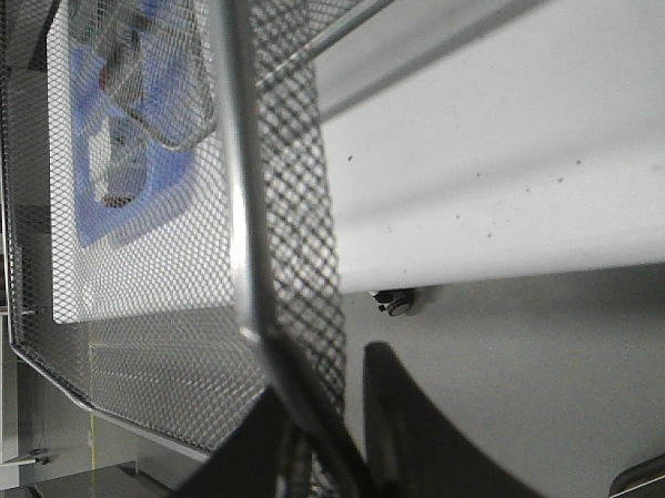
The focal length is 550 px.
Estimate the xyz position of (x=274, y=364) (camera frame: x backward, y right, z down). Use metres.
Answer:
(-0.083, -0.009, 0.017)

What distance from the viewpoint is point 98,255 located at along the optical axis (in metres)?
0.288

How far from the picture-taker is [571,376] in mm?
915

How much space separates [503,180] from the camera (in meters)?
0.186

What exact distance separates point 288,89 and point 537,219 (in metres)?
0.113

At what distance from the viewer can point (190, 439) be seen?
0.623 ft

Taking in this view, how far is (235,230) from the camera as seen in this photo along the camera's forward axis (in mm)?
80

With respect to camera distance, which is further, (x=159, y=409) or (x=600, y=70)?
(x=159, y=409)

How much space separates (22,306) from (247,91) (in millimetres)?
288

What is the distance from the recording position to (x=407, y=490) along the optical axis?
0.067 m

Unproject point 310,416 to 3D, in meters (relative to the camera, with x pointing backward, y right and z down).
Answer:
(-0.086, -0.003, 0.026)

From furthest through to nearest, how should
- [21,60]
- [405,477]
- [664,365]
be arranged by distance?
[664,365], [21,60], [405,477]

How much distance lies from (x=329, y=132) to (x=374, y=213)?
52mm

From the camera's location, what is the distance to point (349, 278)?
0.253m

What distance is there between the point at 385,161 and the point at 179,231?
0.319 ft

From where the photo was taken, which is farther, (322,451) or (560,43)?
(560,43)

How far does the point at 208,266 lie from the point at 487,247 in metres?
0.115

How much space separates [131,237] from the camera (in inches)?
10.58

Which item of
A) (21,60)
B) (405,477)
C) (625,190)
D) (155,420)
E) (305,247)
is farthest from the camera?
(21,60)

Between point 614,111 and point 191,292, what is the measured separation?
0.172 metres

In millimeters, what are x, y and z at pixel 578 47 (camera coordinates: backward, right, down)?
(-164, 74, -60)

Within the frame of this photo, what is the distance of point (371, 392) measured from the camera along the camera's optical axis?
9.6cm

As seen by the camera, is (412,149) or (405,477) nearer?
(405,477)
